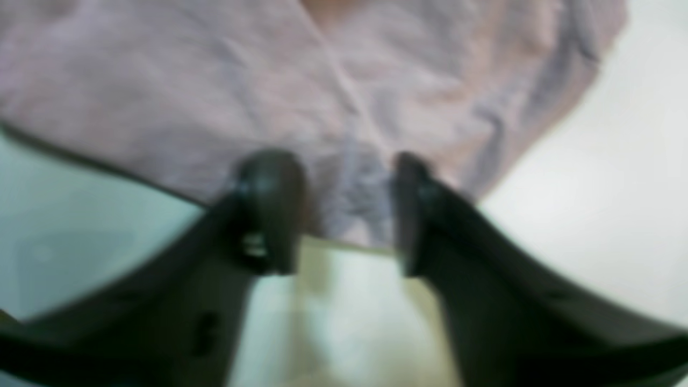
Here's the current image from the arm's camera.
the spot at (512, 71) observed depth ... 13 centimeters.
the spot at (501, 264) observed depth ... 6 centimeters.
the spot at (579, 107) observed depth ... 14 centimeters.
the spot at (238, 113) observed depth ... 11 centimeters.
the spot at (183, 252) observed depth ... 7 centimeters.
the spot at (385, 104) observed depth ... 12 centimeters.
